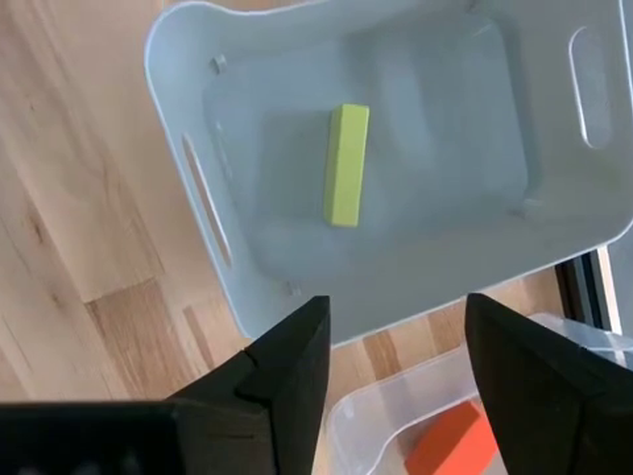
What depth would a depth sensor at the camera report for the point at (541, 115) in centimetres?
=> ~23.6 cm
i need the depth for the point at (214, 414)
Measure in centimetres.
=> ~4.4 cm
please estimate depth for the point at (350, 259)
Measure in centimetres.
=> ~25.7 cm
In this picture, how far from the camera is the point at (206, 99) in centimetres?
=> ~23.2 cm
How far apart, point to point, are the point at (541, 115) and the point at (206, 99) in centimetres?
=> ~18.8 cm
Work out how far the point at (439, 453) is from the camera's viewpoint. Measure in centimetres.
=> ~26.0 cm
